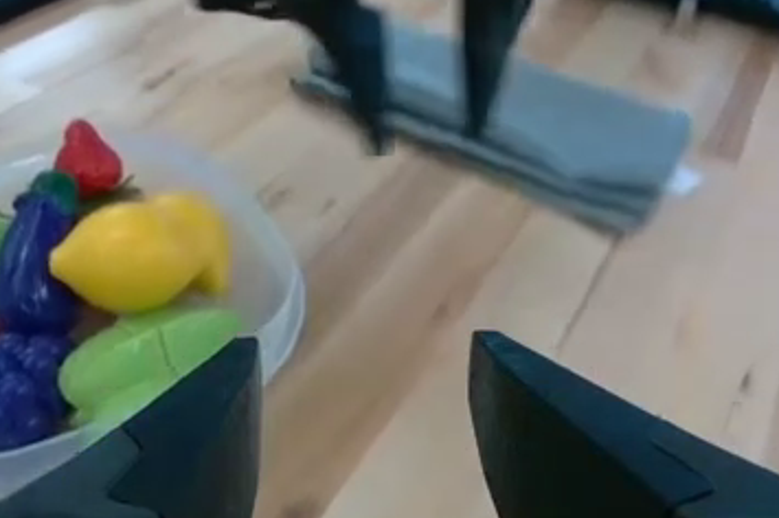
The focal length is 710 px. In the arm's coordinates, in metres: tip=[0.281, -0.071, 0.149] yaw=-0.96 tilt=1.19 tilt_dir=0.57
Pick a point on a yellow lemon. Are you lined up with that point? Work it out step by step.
Yellow lemon: at (141, 251)
Where the gripper would land, going straight down: below the image
Gap right in the image ≈ -0.059 m
Gap up in the image ≈ 0.130 m
Image right, in the arm's axes = (cos(yaw), sin(yaw)) = (cos(-0.96), sin(-0.96)) = (0.574, -0.819)
Image up, in the arm's axes = (-sin(yaw), cos(yaw)) = (0.819, 0.574)
Move = gap right × image right + gap up × image up = -0.059 × (0.574, -0.819) + 0.130 × (0.819, 0.574) = (0.073, 0.123) m
Goal = tip + move = (0.281, -0.071) + (0.073, 0.123) = (0.354, 0.052) m
Length of the move = √(0.073² + 0.123²) = 0.143 m
Lined up (within 0.02 m)? 0.143 ≥ 0.02, so no
